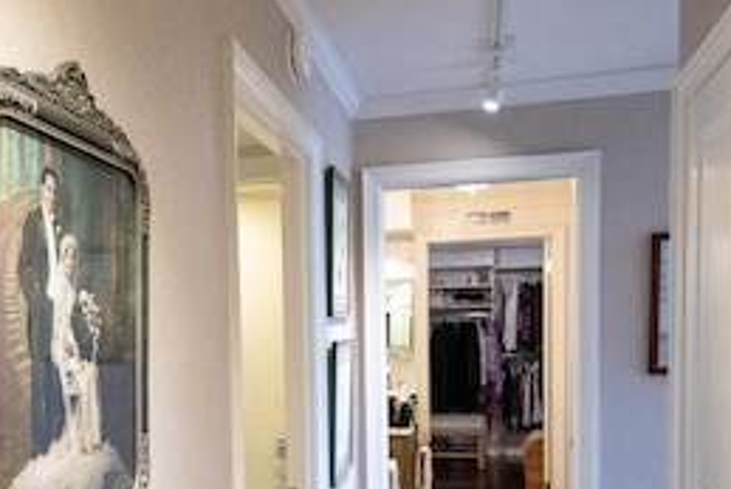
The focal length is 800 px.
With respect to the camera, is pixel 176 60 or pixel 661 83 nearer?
pixel 176 60

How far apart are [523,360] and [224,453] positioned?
6.88 m

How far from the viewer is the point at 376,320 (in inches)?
149

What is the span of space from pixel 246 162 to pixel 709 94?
1.89 m

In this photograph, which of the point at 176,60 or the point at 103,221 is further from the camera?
the point at 176,60

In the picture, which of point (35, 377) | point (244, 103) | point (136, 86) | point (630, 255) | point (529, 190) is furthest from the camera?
point (529, 190)

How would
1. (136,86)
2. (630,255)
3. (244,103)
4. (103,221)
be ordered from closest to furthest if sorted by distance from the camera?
(103,221) < (136,86) < (244,103) < (630,255)

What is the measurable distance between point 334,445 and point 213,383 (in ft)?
4.62

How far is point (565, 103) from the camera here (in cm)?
371

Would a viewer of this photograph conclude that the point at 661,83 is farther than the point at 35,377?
Yes

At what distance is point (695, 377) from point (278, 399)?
7.11 feet

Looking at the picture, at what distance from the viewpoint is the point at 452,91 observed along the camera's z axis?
3.70 m

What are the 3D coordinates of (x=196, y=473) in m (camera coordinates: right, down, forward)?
(-0.35, 0.47, 1.55)

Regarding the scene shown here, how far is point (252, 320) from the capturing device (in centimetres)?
410

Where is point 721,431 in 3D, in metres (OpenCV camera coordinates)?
(0.86, 0.47, 2.07)

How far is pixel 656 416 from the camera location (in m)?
3.54

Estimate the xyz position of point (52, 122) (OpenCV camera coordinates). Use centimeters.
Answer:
(-42, -16, 106)

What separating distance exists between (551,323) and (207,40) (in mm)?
4762

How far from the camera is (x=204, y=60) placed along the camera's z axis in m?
1.78

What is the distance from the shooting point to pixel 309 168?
2818 millimetres

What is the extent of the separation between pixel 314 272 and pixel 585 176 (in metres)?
1.45

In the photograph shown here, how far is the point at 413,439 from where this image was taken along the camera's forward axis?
5928mm

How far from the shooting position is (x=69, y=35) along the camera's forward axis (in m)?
1.18
